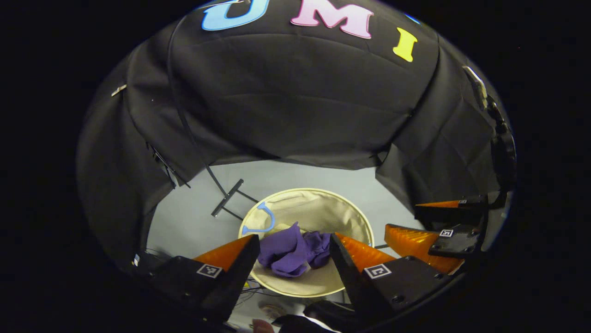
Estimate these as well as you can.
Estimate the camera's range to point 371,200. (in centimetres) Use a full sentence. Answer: In camera coordinates, point 371,200 has a depth of 97.2 cm.
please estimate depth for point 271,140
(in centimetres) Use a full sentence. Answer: From the lens, point 271,140 is about 78.3 cm away.
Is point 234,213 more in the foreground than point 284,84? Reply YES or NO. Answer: NO
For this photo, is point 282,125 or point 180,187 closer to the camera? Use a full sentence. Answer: Point 282,125 and point 180,187 differ in depth, and the closer of them is point 282,125.
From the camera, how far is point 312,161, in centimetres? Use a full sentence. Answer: The estimated depth of point 312,161 from the camera is 92.5 cm.
